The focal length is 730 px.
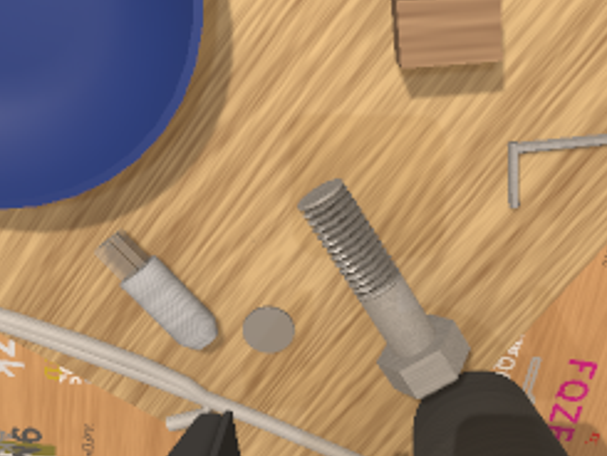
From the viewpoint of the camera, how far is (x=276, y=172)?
28.5 centimetres

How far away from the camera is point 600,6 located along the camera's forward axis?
25.9 centimetres

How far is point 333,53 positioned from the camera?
0.269 metres

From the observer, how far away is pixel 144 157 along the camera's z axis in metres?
0.285

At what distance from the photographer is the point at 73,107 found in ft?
0.893

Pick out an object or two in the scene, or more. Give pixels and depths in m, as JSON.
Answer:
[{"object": "bolt", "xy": [385, 296], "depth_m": 0.273}, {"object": "coin", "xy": [268, 328], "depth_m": 0.305}, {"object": "plug", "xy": [159, 291], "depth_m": 0.288}, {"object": "hex key", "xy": [573, 144], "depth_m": 0.272}, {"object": "block", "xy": [447, 28], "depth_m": 0.243}]
